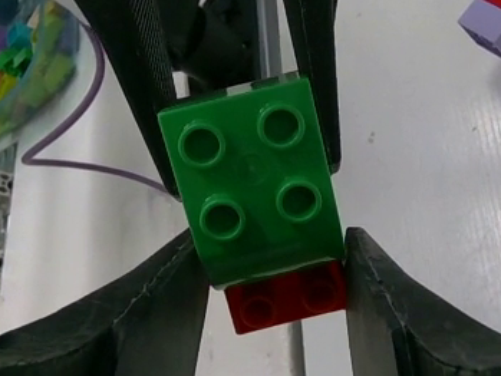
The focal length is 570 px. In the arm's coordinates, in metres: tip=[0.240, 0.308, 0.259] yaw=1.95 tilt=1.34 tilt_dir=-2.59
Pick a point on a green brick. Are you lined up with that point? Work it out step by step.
Green brick: pixel (253, 188)
Spot straight below the gripper: (276, 236)
Error right in the picture ~ 0.016 m (measured in the arm's xy plane; from this camera angle, the point appears left of the landing spot)
Error up in the picture ~ 0.002 m
Picture right, in the arm's axes = (cos(yaw), sin(yaw)) = (cos(1.95), sin(1.95)) = (-0.370, 0.929)
Picture up, in the arm's axes = (-sin(yaw), cos(yaw)) = (-0.929, -0.370)
Move = error right * picture right + error up * picture up = 0.016 * (-0.370, 0.929) + 0.002 * (-0.929, -0.370) = (-0.008, 0.014) m
New position = tip + move = (0.240, 0.308) + (-0.008, 0.014) = (0.232, 0.322) m
Length of the move = sqrt((-0.008)**2 + 0.014**2) = 0.016 m
Lined up (within 0.02 m)? 0.016 < 0.02, so yes
